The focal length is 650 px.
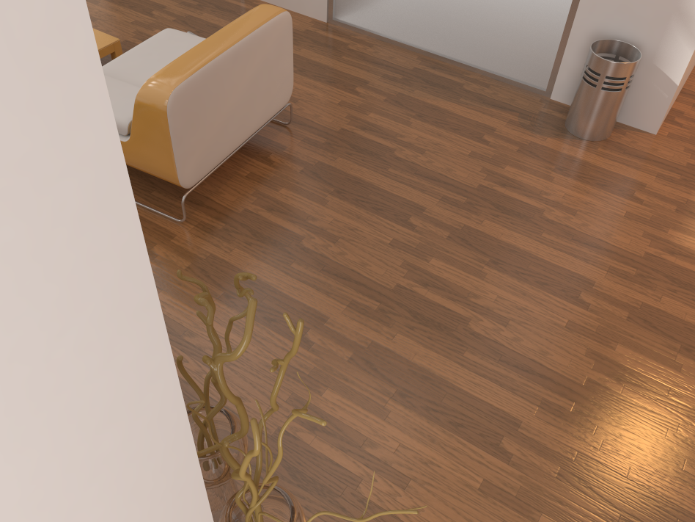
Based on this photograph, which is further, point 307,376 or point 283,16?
point 283,16

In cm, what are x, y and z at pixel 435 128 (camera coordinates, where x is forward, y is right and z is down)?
(347, 47, -71)

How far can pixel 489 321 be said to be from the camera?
2551 millimetres

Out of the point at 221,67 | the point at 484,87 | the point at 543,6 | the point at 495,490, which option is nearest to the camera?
the point at 495,490

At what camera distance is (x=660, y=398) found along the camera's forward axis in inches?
91.9

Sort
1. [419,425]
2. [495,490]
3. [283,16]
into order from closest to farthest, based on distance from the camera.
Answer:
[495,490] < [419,425] < [283,16]

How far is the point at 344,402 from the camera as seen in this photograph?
2.26 metres

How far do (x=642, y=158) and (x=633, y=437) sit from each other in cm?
170

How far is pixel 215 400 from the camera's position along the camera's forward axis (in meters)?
2.25

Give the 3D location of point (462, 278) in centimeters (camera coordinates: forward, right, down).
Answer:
(271, 48, 7)

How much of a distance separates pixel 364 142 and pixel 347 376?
1.44m

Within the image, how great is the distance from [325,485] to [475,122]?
7.27 ft

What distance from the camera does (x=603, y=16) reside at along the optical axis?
3310mm

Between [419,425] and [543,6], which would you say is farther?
[543,6]

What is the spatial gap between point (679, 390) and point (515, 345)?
0.59 meters

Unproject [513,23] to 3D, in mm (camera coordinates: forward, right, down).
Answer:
(3611, 920, -1313)

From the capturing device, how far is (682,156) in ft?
11.1

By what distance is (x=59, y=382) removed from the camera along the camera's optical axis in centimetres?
60

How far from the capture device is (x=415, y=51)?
13.3 ft

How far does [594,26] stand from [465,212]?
4.19ft

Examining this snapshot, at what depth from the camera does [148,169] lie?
2720 millimetres

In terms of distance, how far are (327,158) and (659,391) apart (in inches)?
71.1

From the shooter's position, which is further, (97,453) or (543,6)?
(543,6)
